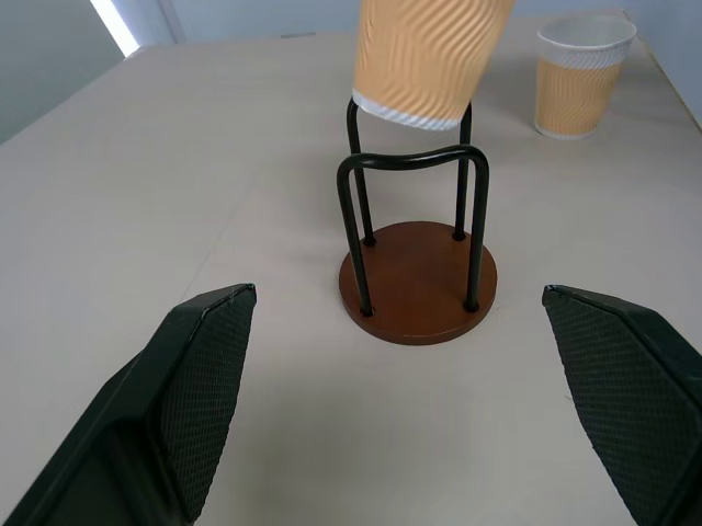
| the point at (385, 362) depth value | 249mm |
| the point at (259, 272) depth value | 315mm |
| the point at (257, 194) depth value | 387mm |
